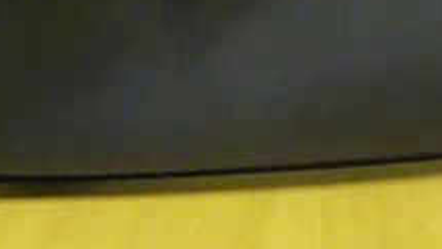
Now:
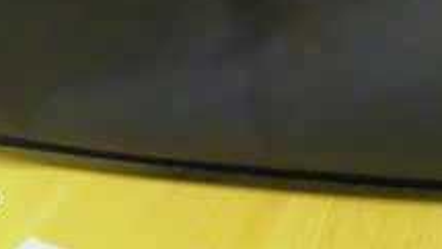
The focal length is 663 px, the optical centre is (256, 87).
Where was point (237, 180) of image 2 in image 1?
[215, 183]
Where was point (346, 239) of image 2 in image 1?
[348, 231]
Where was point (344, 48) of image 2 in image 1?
[320, 30]
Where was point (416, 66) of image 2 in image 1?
[397, 40]
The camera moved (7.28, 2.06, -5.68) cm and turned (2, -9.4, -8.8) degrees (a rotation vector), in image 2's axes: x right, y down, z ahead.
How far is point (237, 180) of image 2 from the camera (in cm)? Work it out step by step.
Same point in image 1: (215, 183)
Lens distortion: too large to triangulate
Depth ≈ 75.0 cm
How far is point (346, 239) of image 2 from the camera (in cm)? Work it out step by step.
Same point in image 1: (348, 231)
Lens distortion: too large to triangulate
Depth ≈ 62.8 cm
